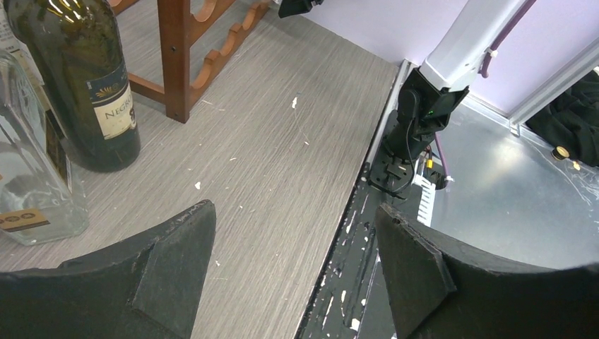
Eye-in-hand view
- To slide the wine rack @ x=181, y=24 to the nearest side edge of the photo, which way should it move, left or right?
- Left
- To slide the wine rack @ x=181, y=24 to the nearest side edge of the photo, which way should it move, right or left?
- Left
